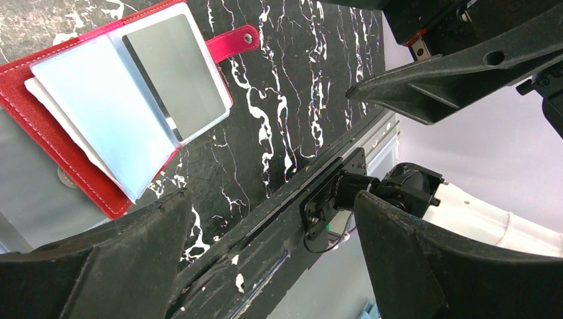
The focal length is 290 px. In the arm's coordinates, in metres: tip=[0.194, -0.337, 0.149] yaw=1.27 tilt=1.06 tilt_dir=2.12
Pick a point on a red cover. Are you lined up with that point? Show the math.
Red cover: at (20, 103)
Spot straight below the gripper: (162, 170)
Offset right in the image ≈ -0.081 m
Offset up in the image ≈ 0.047 m
Image right, in the arm's axes = (cos(yaw), sin(yaw)) = (cos(1.27), sin(1.27)) = (0.296, 0.955)
Image up, in the arm's axes = (-sin(yaw), cos(yaw)) = (-0.955, 0.296)
Move = offset right × image right + offset up × image up = -0.081 × (0.296, 0.955) + 0.047 × (-0.955, 0.296) = (-0.069, -0.063) m
Goal = tip + move = (0.194, -0.337) + (-0.069, -0.063) = (0.125, -0.400) m
Distance to move = √((-0.069)² + (-0.063)²) = 0.093 m
Lined up (within 0.02 m)? 0.093 ≥ 0.02, so no
